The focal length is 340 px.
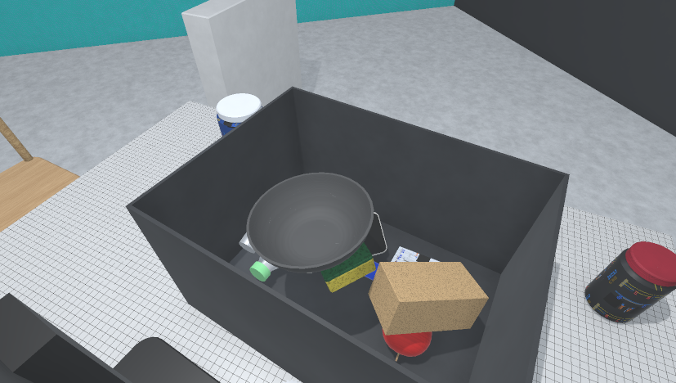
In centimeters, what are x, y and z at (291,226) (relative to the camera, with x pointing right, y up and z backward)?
(-6.3, -4.7, -46.1)

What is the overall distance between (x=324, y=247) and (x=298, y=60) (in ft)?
5.535

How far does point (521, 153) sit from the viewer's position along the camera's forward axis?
206.5 cm

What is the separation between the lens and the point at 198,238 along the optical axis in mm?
477

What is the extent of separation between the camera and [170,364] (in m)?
0.449

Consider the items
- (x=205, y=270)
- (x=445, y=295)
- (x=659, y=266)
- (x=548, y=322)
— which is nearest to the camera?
(x=205, y=270)

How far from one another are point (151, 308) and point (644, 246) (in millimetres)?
696

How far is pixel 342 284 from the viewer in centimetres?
42.4

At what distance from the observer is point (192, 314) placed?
50.7 centimetres

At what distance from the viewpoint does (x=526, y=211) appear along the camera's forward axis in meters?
0.460

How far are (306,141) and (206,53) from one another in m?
0.976

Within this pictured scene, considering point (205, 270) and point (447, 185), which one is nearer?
point (205, 270)

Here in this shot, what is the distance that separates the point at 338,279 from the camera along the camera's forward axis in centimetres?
41.5

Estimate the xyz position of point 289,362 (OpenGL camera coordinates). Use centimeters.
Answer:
(-5.8, -20.7, -41.4)

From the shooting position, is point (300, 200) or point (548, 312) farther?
point (548, 312)

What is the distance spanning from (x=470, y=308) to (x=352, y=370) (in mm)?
177

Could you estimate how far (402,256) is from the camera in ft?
1.694
